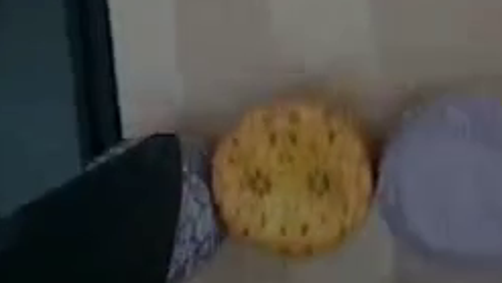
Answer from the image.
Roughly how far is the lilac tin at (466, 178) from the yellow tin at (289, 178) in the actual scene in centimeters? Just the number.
6.4
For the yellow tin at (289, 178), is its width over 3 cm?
yes
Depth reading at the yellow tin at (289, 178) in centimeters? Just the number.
24.6
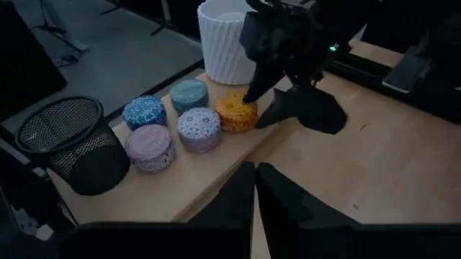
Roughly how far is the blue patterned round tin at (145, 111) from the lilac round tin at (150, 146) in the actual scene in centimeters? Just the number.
6.6
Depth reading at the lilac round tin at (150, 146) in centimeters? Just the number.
31.1
